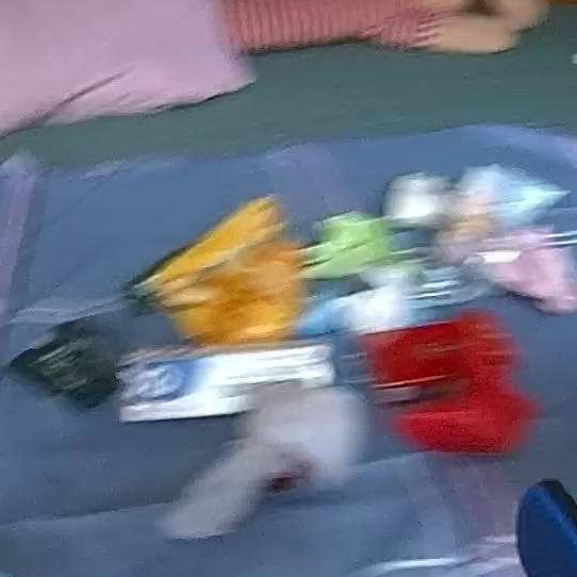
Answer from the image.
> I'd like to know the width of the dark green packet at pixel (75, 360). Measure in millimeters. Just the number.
65
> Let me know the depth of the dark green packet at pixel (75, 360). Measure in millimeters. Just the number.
450
